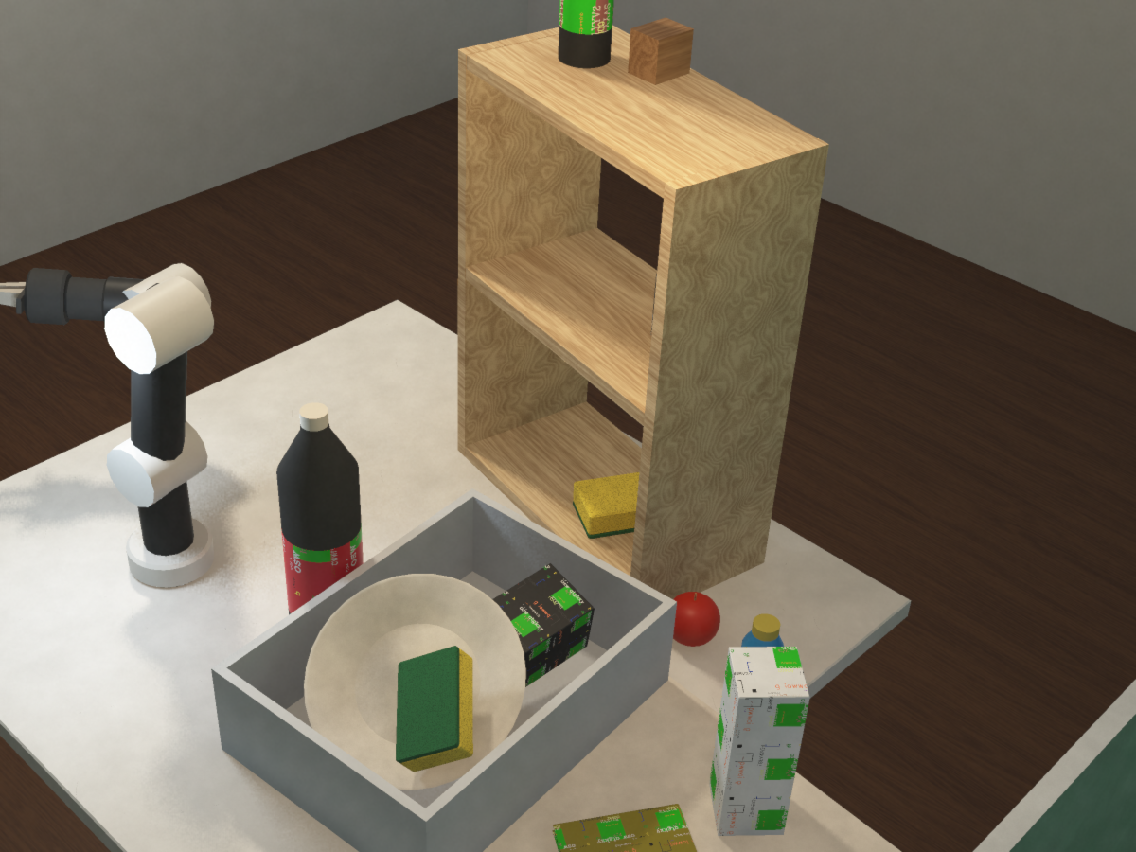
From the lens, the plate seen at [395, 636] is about 5.3 feet away.
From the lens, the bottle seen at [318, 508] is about 5.3 feet away.
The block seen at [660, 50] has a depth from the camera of 5.5 feet.
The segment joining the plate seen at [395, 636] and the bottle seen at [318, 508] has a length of 0.5 feet.
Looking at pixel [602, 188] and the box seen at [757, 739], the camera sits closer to the box seen at [757, 739].
